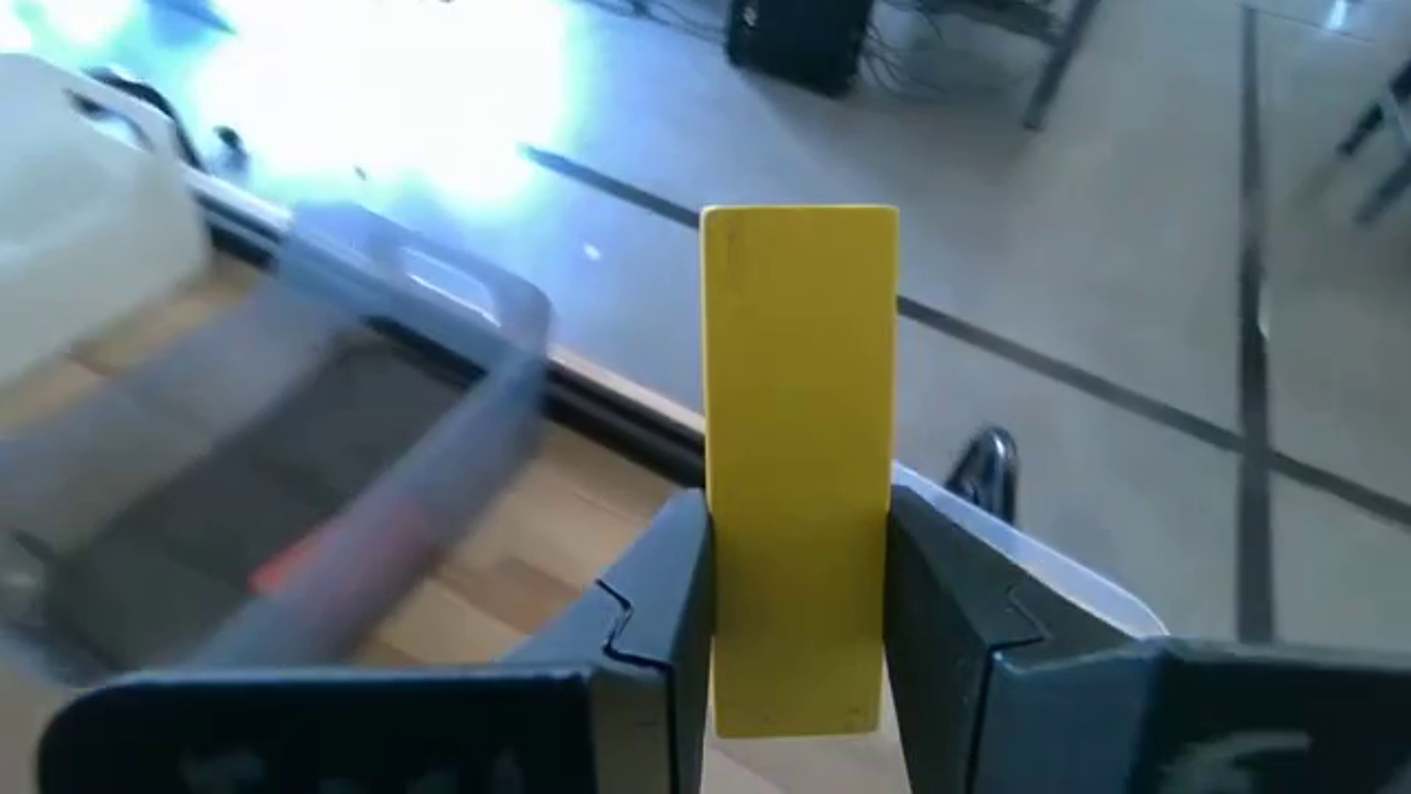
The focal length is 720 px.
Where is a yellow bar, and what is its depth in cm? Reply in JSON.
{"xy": [799, 442], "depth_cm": 9.4}
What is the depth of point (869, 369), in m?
0.092
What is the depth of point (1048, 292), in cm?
214.2
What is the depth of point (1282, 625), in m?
1.443
